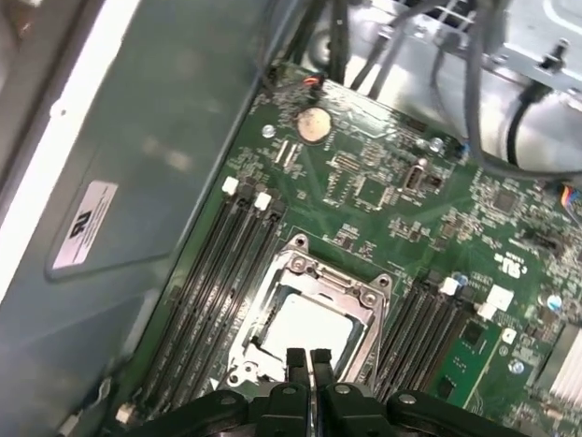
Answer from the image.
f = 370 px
Q: depth of the round coin battery located at 313,122
Answer in a sentence.
A: The image puts the round coin battery located at 313,122 at a depth of 21.9 centimeters.
Q: How much distance lies between the green motherboard located at 383,180 and the cpu cover located at 365,315, point to point? Answer in a sentence.
A: The vector from the green motherboard located at 383,180 to the cpu cover located at 365,315 has a length of 8.1 centimeters.
Q: I need to know which of the cpu cover located at 365,315 and the spot at pixel 10,83 is farther from the camera. Answer in a sentence.
A: Between the cpu cover located at 365,315 and the spot at pixel 10,83, the object deeper in the scene is the cpu cover located at 365,315.
